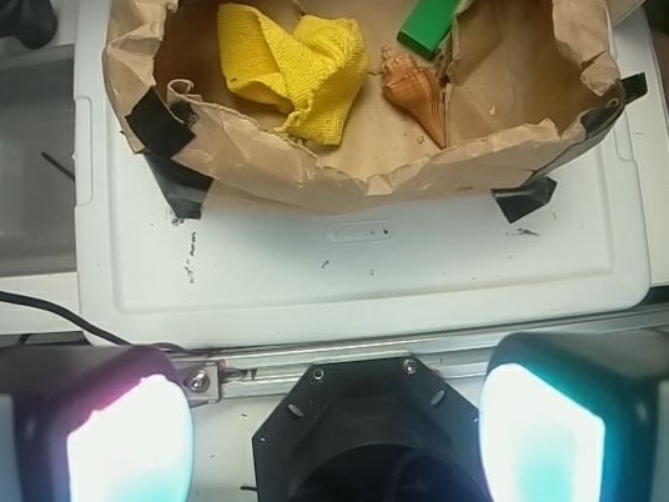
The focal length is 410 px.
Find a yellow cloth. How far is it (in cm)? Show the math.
Position in the image: (310, 71)
Endpoints: (222, 66), (361, 85)
Size in pixels = √((361 − 222)² + (85 − 66)²) = 140 px
Physical size ≈ 9.3 cm
Distance = focal length × physical size ÷ size in pixels = 410 × 9.3 ÷ 140 = 27.2 cm
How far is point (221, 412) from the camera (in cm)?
28.8
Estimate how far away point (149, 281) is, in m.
0.287
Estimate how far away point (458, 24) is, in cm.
27.9
